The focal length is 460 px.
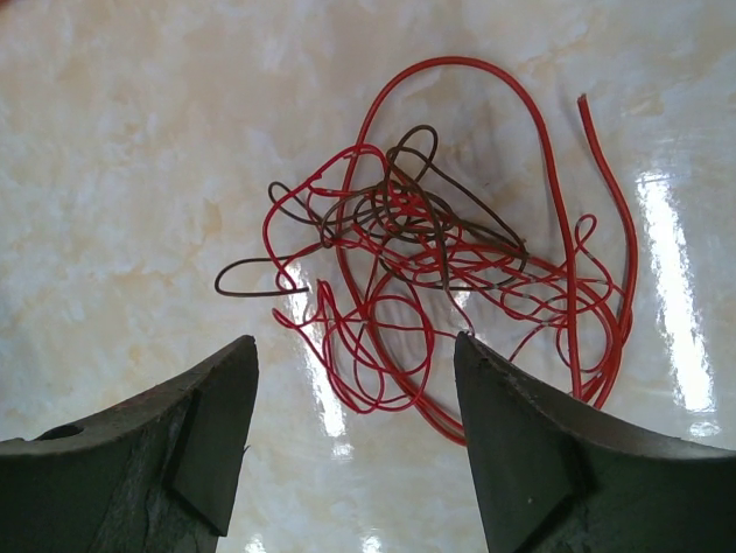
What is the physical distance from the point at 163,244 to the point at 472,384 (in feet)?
0.712

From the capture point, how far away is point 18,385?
0.349 m

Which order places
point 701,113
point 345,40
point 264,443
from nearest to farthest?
point 701,113
point 345,40
point 264,443

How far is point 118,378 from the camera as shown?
12.08 inches

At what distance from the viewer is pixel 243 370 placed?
0.414ft

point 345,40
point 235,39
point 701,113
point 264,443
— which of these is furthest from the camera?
point 264,443

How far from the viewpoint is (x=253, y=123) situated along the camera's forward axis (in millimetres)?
238

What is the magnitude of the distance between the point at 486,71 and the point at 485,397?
144 mm

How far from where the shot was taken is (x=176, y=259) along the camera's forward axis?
271 mm

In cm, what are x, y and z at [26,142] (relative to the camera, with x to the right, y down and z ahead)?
(-22.7, -8.8, 30.0)

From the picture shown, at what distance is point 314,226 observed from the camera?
235 mm

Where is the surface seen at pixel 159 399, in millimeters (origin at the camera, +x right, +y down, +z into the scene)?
(-41, 24, 90)

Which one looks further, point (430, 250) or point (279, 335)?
point (279, 335)

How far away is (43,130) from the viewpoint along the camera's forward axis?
0.293 meters

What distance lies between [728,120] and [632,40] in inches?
1.82

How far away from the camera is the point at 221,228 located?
25.6 centimetres

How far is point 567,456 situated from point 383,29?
0.197 metres

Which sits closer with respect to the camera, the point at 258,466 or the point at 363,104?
the point at 363,104

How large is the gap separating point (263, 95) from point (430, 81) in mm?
87

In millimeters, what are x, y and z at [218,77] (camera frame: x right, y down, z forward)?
(-79, -105, 240)

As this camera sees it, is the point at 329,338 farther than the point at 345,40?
Yes

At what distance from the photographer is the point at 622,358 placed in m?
0.193

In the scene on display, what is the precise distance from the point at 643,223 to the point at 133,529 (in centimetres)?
19.5
